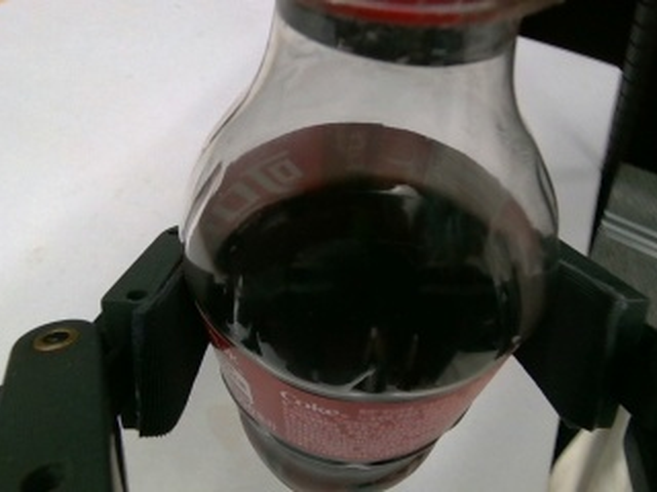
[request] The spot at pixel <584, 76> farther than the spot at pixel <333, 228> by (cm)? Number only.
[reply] 30.8
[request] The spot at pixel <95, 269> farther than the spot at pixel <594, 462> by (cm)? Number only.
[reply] 4.3
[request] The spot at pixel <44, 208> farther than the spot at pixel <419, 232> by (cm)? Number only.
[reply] 19.3
